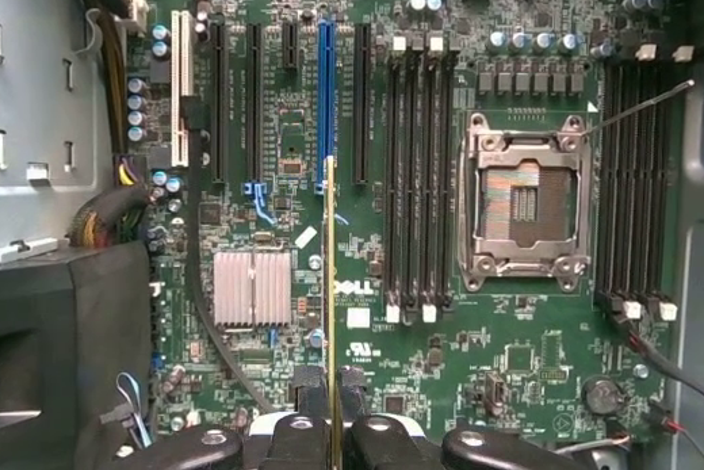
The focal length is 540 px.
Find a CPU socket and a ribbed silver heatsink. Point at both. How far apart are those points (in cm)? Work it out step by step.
CPU socket: at (523, 202), depth ≈ 30.9 cm
Ribbed silver heatsink: at (252, 287), depth ≈ 31.1 cm
Difference across the image ≈ 16.5 cm
Depth difference = 31.1 - 30.9 = 0.2 cm
Straight-line distance = √(difference across the image² + depth difference²) = √(16.5² + 0.2²) = 16.5 cm
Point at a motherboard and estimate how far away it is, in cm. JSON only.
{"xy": [543, 362], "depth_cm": 31.8}
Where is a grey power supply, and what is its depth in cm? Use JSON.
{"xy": [15, 64], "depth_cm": 20.5}
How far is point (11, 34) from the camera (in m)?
0.20
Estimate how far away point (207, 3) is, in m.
0.30
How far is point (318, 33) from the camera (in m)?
0.30
